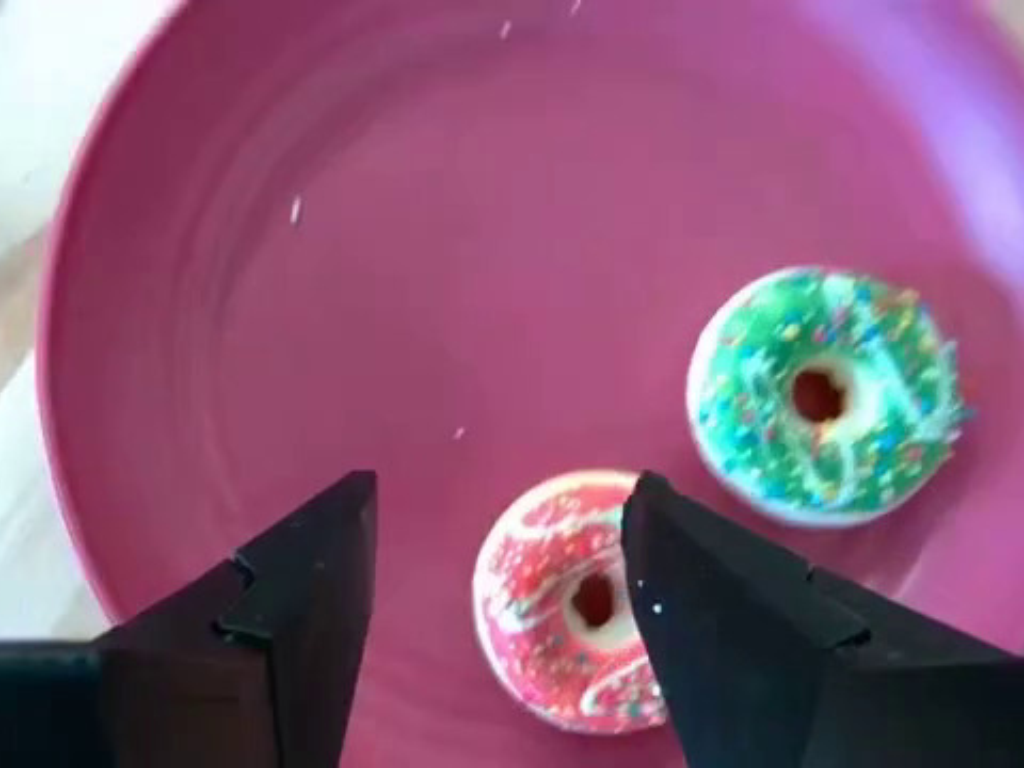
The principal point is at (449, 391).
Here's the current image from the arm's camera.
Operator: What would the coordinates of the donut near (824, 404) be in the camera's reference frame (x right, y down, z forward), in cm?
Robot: (7.5, 0.3, 13.8)
